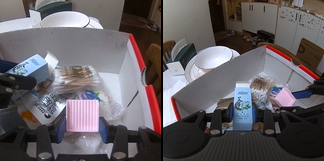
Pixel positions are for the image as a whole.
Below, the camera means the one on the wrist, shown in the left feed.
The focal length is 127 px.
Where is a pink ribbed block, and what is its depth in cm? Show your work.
Position in the image: (82, 115)
Edges: (65, 115), (99, 115)
Size in pixels = 99 − 65 = 34 px
Physical size ≈ 4.0 cm
Depth = focal length × physical size / size in pixels = 127 × 4.0 / 34 = 14.9 cm
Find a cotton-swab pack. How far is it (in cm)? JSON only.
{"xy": [77, 79], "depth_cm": 18.2}
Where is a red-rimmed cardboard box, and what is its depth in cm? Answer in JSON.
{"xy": [149, 92], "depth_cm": 12.9}
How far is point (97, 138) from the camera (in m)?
0.176
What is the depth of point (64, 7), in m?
0.388
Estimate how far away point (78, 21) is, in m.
0.280
